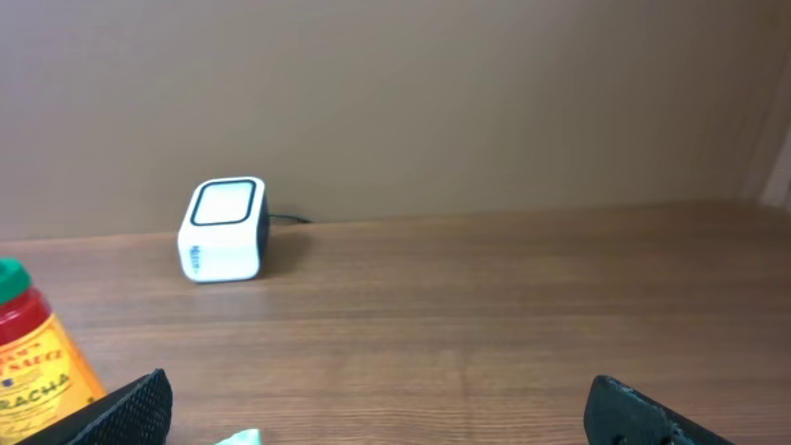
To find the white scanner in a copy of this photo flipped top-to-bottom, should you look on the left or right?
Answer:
Left.
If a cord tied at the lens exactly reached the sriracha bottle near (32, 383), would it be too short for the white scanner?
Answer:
Yes.
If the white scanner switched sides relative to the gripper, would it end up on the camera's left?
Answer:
No.
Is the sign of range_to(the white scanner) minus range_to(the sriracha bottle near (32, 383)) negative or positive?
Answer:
Positive.
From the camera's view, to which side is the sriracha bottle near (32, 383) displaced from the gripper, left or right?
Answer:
Left.
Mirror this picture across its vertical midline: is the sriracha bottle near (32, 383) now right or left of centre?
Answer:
Right.
